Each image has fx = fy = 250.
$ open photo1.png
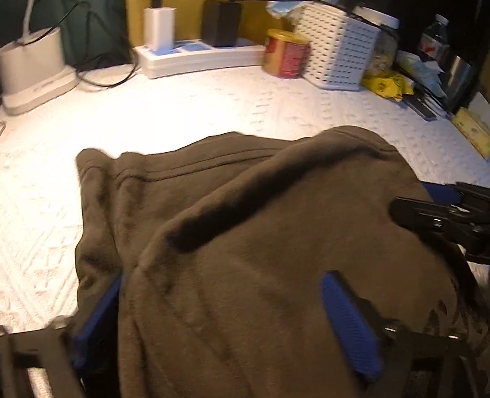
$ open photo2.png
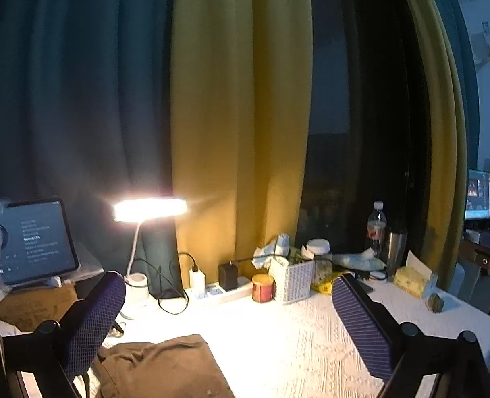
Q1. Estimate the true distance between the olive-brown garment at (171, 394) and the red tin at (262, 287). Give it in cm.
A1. 36.6

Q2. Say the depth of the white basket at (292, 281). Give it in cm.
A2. 60.1

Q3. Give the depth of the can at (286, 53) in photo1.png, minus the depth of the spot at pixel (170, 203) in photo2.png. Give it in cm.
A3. -18.5

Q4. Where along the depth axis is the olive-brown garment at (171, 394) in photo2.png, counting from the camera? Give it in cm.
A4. 29.4

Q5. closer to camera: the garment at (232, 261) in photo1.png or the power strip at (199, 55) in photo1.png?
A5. garment

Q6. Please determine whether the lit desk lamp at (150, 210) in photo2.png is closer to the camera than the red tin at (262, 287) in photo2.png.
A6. yes

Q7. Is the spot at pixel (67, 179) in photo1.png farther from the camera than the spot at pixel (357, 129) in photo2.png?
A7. no

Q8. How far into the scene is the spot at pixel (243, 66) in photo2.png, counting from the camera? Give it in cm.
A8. 52.2

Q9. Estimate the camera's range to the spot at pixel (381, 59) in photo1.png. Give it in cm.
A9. 31.4

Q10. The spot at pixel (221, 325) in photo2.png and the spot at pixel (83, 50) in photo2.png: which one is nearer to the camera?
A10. spot at pixel (83, 50) in photo2.png

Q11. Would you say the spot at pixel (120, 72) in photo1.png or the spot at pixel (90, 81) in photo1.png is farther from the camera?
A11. spot at pixel (120, 72) in photo1.png

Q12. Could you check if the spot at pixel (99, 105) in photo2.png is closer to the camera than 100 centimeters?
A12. yes

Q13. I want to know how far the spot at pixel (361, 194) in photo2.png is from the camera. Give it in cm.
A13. 110.9

